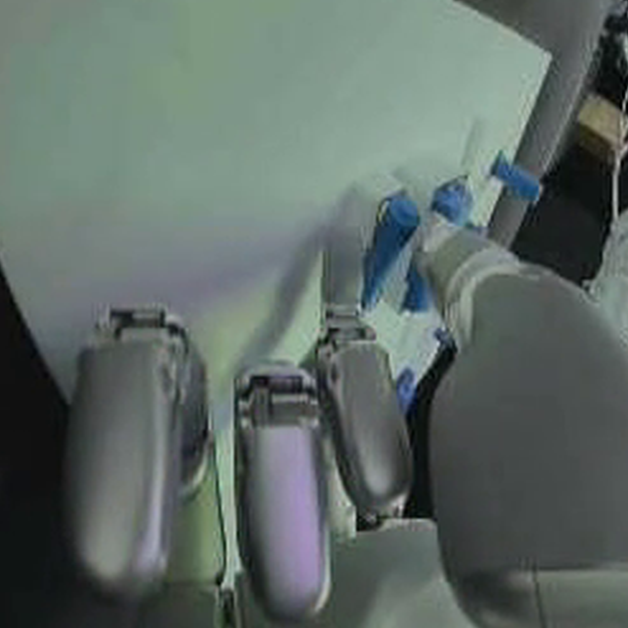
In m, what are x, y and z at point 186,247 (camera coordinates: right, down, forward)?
(-0.035, -0.014, 0.092)

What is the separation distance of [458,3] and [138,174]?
138mm

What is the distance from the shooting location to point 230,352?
0.408 ft

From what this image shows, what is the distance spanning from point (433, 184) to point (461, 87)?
54mm

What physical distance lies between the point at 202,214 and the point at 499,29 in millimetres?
183

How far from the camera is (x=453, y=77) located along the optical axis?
0.14 m

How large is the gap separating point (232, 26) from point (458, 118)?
0.476 feet

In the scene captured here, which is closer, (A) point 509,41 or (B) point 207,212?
(B) point 207,212

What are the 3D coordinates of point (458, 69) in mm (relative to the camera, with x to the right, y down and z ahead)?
(67, -100, 144)

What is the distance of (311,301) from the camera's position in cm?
15.0

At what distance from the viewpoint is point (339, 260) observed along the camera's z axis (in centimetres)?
15.0

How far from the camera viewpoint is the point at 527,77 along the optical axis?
0.22m

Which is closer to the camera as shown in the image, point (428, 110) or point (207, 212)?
point (207, 212)

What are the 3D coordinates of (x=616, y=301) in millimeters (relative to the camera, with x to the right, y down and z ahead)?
(291, -12, 244)

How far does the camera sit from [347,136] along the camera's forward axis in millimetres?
116

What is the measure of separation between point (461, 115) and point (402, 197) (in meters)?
0.08

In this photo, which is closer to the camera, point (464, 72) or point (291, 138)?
point (291, 138)

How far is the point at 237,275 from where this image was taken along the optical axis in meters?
0.11

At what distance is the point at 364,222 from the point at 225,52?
80 mm

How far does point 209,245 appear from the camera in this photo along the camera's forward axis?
9.7 centimetres

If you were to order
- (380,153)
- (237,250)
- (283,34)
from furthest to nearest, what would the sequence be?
1. (380,153)
2. (237,250)
3. (283,34)

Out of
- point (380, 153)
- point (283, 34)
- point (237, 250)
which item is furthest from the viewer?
point (380, 153)

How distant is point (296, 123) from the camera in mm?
98
